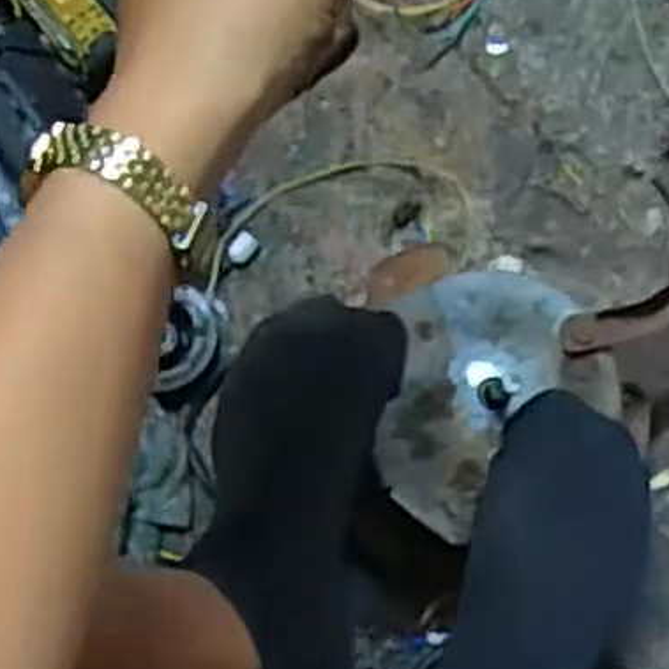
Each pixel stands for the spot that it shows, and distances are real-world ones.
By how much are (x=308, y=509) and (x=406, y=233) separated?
0.232 meters

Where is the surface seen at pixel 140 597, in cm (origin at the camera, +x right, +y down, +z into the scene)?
(-7.7, 10.4, 50.5)

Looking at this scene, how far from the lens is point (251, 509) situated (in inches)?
23.38

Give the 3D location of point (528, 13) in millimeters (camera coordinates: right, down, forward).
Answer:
(120, -200, 821)

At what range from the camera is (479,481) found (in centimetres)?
64.3

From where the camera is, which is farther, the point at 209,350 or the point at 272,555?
the point at 209,350

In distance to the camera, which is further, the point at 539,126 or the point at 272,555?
the point at 539,126

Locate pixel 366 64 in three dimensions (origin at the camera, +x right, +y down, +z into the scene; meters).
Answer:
(0.019, -0.167, 0.809)

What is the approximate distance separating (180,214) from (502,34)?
1.740 ft

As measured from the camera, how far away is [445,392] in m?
0.658

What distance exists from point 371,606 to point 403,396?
0.409ft

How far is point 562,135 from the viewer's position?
80.2 centimetres

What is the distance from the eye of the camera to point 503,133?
31.58 inches

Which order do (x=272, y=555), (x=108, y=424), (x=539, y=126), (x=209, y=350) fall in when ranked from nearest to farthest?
(x=108, y=424) < (x=272, y=555) < (x=209, y=350) < (x=539, y=126)

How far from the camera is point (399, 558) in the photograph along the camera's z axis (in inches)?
27.91

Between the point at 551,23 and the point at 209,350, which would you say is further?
the point at 551,23

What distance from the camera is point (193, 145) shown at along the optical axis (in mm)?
331

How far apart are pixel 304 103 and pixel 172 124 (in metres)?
0.481

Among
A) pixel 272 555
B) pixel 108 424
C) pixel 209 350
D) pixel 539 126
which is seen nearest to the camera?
pixel 108 424

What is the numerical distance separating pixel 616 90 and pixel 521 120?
6.0 centimetres

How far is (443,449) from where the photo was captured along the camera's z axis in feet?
2.145

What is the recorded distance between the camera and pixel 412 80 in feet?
2.647

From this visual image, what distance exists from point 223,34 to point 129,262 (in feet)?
0.225
